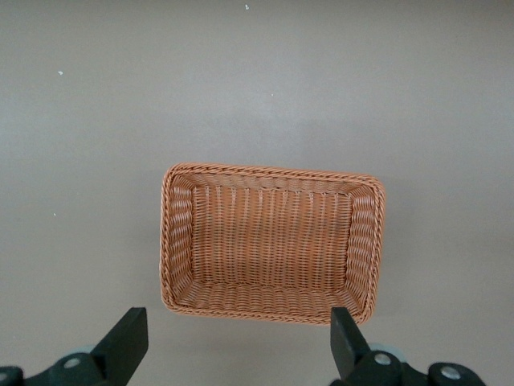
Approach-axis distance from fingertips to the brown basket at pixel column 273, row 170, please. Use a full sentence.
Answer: Counting only the direction the gripper points, the brown basket at pixel column 273, row 170 is ahead of the jaw tips by 315 mm.
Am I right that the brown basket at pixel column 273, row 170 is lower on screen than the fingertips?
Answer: No.
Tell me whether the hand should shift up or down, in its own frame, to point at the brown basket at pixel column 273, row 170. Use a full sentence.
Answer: For pointing at the brown basket at pixel column 273, row 170, the required vertical shift in the end effector's frame is up.
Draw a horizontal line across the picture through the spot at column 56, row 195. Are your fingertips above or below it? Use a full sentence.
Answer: In the picture, the fingertips are below the spot at column 56, row 195.
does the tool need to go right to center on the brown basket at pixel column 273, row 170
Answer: yes
